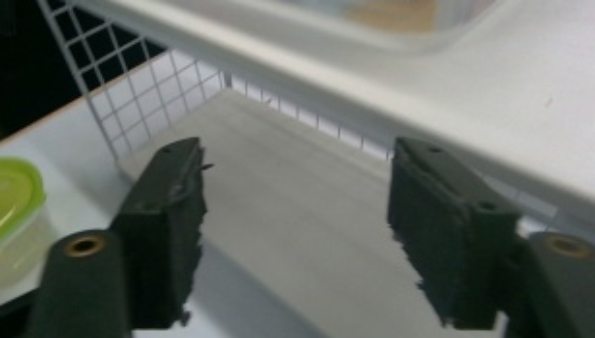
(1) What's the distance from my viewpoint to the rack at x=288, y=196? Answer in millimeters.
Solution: About 353 millimeters.
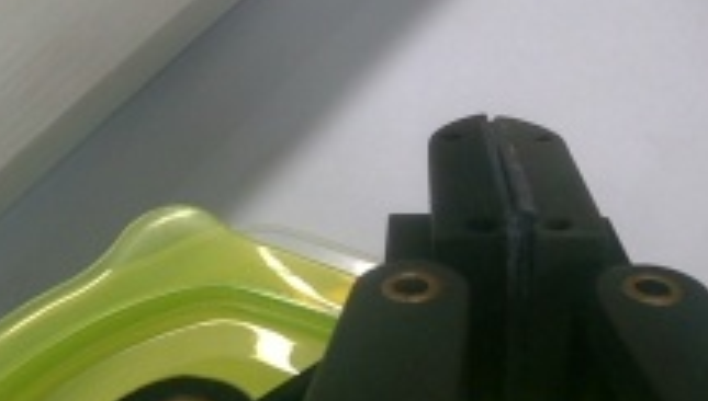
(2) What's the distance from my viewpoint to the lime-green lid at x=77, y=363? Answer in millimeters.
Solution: About 148 millimeters.
